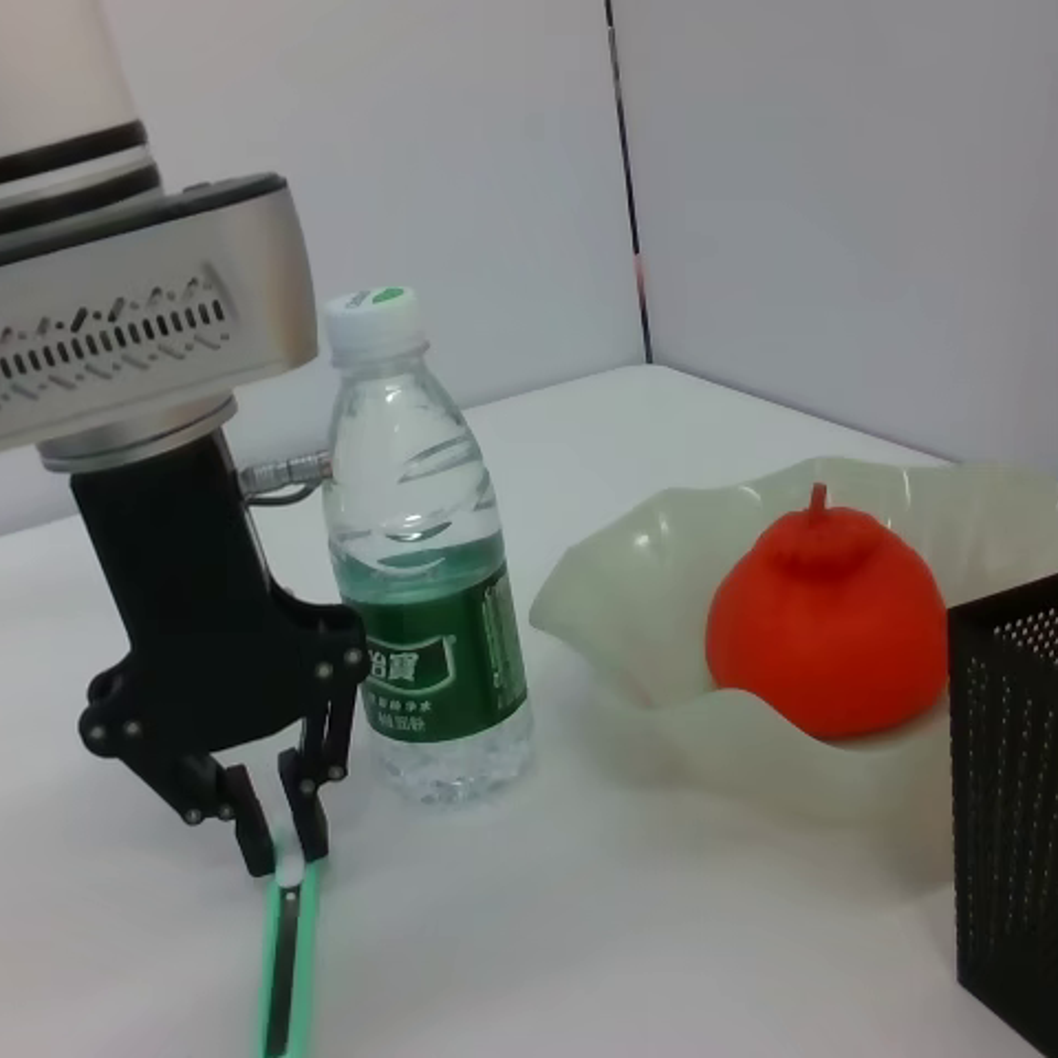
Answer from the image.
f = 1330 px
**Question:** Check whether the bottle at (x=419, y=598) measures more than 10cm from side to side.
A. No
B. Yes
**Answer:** A

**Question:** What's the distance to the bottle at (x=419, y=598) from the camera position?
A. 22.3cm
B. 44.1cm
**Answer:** B

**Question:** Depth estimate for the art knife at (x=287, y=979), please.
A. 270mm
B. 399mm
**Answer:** B

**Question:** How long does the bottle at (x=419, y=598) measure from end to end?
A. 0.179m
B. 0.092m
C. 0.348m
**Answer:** A

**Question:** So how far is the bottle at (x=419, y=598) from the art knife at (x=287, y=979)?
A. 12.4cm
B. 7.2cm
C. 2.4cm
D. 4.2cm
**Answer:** A

